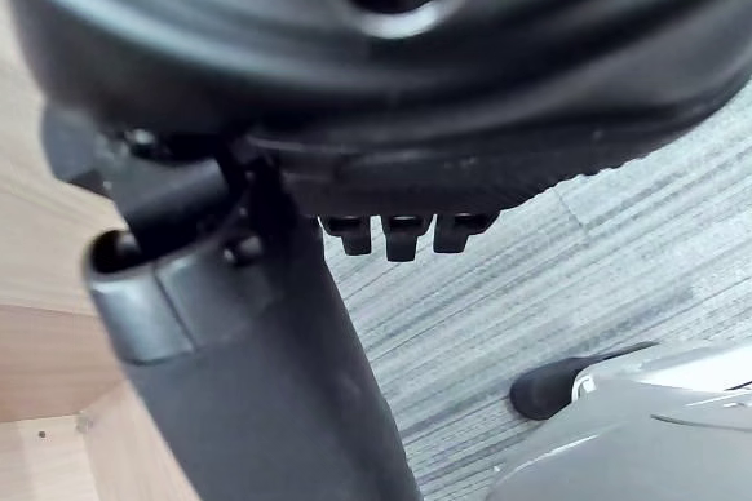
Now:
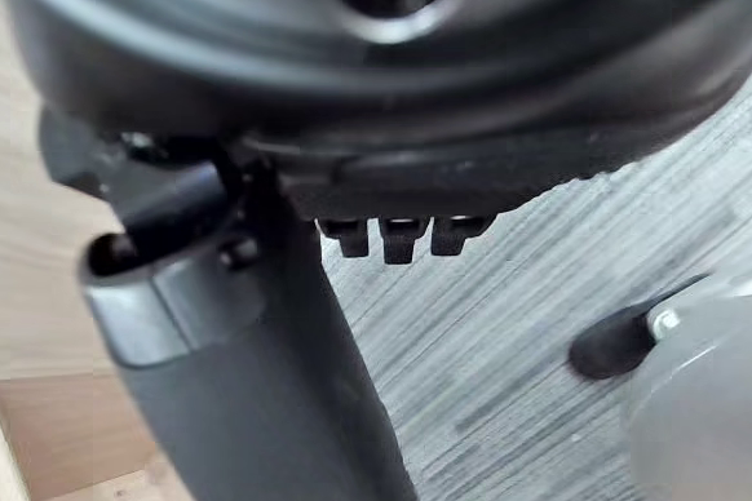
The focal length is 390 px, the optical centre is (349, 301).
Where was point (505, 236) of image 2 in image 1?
[480, 265]
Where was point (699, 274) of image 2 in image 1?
[646, 342]
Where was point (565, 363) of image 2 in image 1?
[504, 397]
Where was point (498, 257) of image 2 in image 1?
[467, 283]
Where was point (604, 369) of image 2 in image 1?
[538, 411]
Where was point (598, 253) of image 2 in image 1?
[560, 301]
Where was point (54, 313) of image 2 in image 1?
[1, 239]
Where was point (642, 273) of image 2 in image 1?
[596, 328]
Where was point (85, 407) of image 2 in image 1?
[19, 341]
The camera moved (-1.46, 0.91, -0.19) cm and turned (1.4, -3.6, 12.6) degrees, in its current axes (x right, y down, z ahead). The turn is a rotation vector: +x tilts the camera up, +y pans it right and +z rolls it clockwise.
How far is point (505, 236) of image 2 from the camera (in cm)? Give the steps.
Match in image 1: (480, 265)
Lens distortion: small
Corrected for the turn = (480, 265) rotated by (-1.4, 3.6, -12.6) degrees = (497, 243)
Disparity in x = 497 - 505 = -8 px, too small to triangulate
Depth ≈ 57.9 cm
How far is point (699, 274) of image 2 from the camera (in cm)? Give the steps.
Match in image 1: (646, 342)
Lens distortion: small
Corrected for the turn = (646, 342) rotated by (-1.4, 3.6, -12.6) degrees = (690, 282)
Disparity in x = 690 - 699 = -9 px, too small to triangulate
Depth ≈ 47.8 cm
